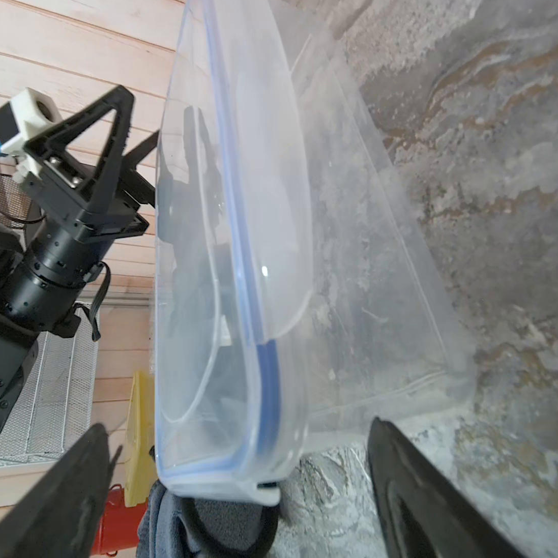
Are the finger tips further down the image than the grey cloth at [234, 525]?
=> No.
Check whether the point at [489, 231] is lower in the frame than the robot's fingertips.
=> No.
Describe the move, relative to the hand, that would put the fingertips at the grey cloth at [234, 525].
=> 0.006 meters left, 0.149 meters down and 0.055 meters forward in the gripper frame.
